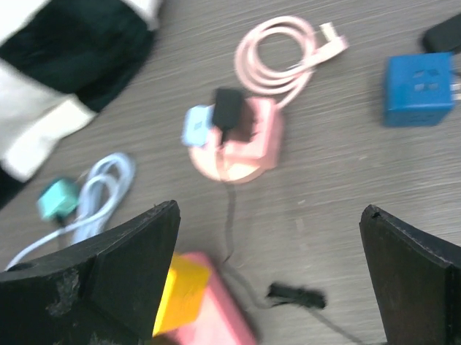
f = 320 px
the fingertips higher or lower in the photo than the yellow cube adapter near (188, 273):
Higher.
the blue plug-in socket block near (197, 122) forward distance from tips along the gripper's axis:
174 millimetres.
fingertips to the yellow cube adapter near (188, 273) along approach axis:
40 millimetres.
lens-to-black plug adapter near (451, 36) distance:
341 millimetres.
